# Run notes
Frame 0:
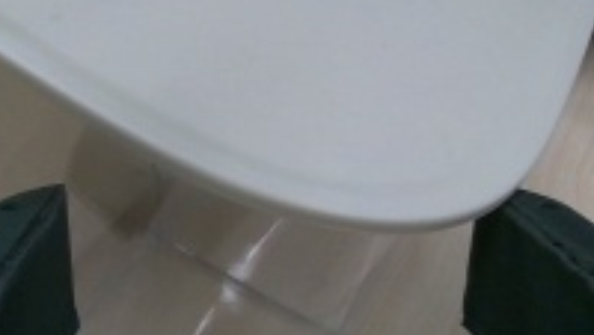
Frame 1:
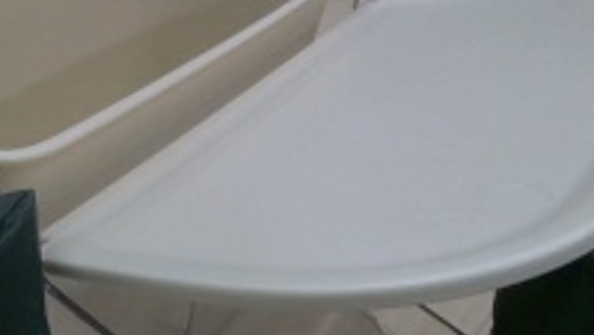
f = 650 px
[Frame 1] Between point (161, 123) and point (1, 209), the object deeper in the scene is point (161, 123).
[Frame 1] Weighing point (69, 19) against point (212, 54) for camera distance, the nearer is point (212, 54).
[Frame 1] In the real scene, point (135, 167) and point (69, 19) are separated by 0.101 m, point to point.
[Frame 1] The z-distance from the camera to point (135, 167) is 0.125 m.
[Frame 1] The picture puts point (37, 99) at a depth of 0.201 m.
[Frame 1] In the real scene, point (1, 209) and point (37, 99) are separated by 0.132 m, point to point.
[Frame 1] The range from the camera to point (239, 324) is 0.261 m.
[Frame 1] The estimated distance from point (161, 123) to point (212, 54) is 0.023 m.
